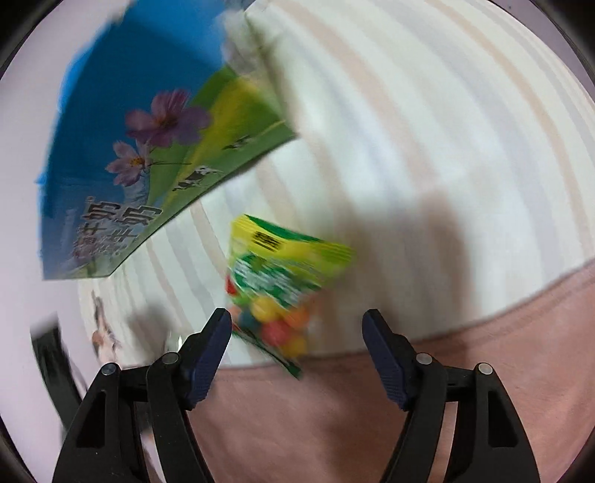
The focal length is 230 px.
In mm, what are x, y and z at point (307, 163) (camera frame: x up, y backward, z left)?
(47, -115, -6)

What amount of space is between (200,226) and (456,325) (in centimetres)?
16.9

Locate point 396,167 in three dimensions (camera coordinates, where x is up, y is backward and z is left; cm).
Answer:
(3.9, -9.5, -4.7)

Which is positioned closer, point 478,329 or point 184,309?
point 478,329

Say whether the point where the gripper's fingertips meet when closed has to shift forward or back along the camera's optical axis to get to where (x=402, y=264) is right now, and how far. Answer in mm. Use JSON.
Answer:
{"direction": "back", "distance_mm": 31}

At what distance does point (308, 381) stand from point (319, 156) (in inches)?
5.26

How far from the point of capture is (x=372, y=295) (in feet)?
0.35

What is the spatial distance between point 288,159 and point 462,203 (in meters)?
0.09

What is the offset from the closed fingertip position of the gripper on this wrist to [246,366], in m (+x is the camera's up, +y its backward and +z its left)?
(-0.048, -0.021, 0.038)

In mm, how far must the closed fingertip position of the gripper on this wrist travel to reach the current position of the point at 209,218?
87

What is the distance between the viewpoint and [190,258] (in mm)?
160

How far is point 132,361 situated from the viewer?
0.25 m

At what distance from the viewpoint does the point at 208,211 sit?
0.484ft

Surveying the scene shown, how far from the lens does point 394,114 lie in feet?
0.30

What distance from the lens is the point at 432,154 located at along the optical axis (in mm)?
86

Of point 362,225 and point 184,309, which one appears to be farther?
point 184,309

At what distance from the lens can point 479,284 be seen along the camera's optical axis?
0.08 metres

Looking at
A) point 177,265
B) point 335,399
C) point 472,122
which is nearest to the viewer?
point 472,122

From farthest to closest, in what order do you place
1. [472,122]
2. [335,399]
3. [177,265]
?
[177,265] → [335,399] → [472,122]

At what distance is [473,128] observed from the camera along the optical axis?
0.241ft

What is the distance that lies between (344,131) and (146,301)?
244mm

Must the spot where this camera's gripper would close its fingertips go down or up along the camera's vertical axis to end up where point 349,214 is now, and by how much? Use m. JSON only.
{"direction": "up", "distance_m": 0.054}

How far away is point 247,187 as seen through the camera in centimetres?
13.3

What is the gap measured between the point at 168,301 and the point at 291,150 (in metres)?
0.17

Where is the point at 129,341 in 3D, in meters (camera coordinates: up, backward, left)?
(-0.131, -0.248, 0.243)

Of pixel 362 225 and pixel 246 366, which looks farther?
pixel 246 366
